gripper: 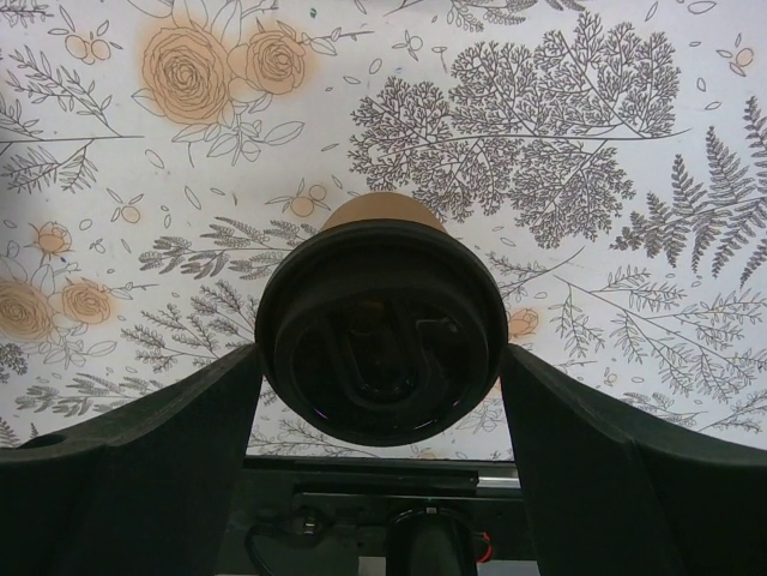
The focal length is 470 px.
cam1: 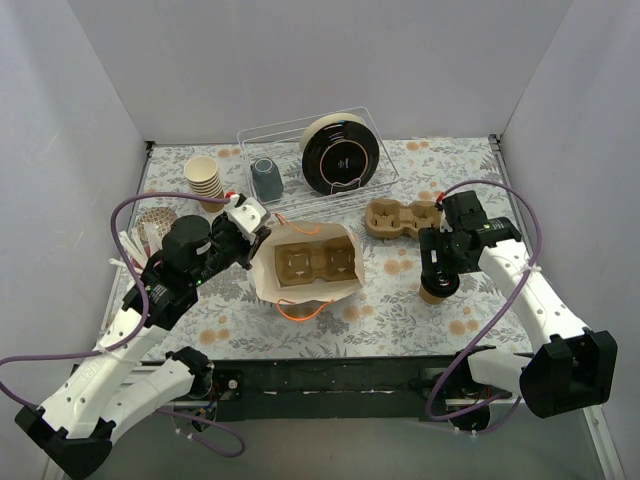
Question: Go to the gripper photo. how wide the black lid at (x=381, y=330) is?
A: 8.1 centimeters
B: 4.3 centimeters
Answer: A

